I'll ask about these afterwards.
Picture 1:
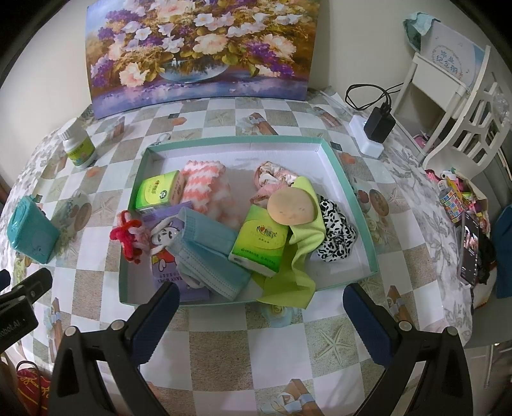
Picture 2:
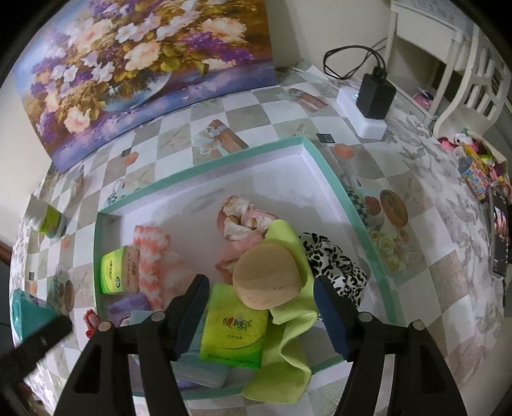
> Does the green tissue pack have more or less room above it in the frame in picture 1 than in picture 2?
less
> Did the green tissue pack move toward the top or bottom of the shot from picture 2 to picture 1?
top
